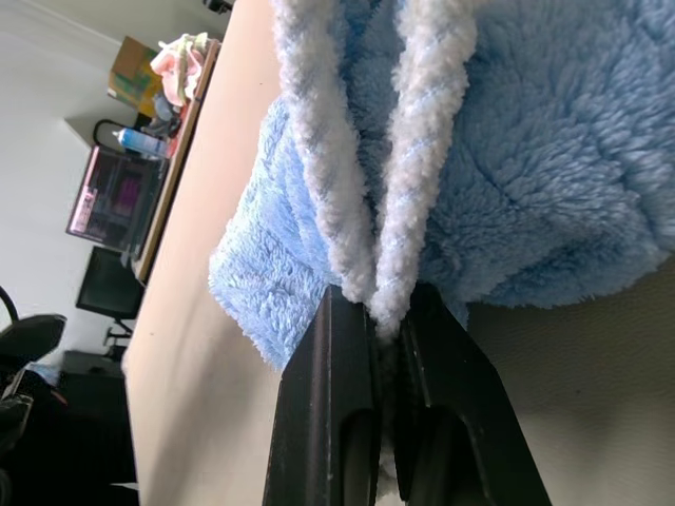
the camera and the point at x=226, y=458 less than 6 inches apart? no
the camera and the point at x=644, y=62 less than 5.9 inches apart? yes
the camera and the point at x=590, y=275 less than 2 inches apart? no
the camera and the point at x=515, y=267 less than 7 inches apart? yes
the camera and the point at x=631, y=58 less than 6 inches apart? yes
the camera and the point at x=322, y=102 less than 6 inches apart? yes
